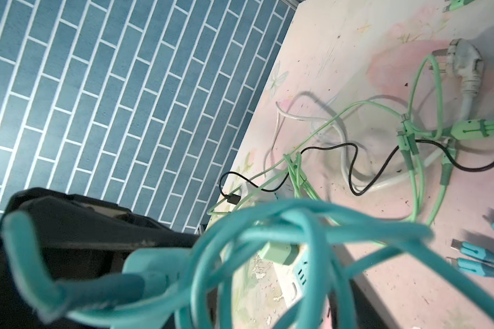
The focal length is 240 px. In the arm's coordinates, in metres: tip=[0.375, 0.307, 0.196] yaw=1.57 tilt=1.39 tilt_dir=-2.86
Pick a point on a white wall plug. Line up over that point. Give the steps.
White wall plug: pixel (465, 61)
Spot straight below the gripper: (477, 315)
Offset right in the picture: about 0.094 m, after correcting for the viewing angle (in raw pixels, the point is left of the landing spot)
Offset up in the picture: about 0.159 m
Picture right, in the arm's axes = (cos(yaw), sin(yaw)) = (cos(1.57), sin(1.57)) = (0.001, 1.000)
Picture up, in the arm's axes = (-sin(yaw), cos(yaw)) = (-1.000, 0.001)
Move = offset right * picture right + offset up * picture up = 0.094 * (0.001, 1.000) + 0.159 * (-1.000, 0.001) = (-0.159, 0.094) m
Target = tip + move = (0.375, 0.307) + (-0.159, 0.094) = (0.216, 0.401) m
Length of the move = sqrt((-0.159)^2 + 0.094^2) = 0.185 m
Lined up before moving (within 0.02 m)? 0.185 >= 0.02, so no
